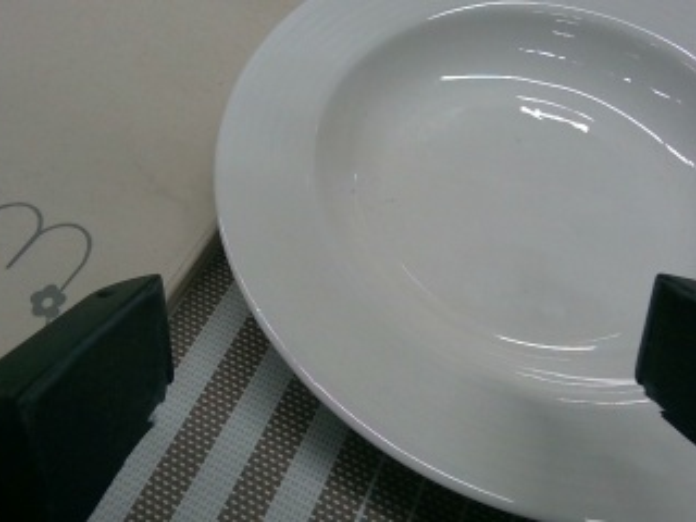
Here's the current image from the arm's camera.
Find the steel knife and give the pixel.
can't see any steel knife
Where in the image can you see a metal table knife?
no metal table knife visible
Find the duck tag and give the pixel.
not found
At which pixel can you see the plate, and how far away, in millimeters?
(551, 218), 167 millimetres
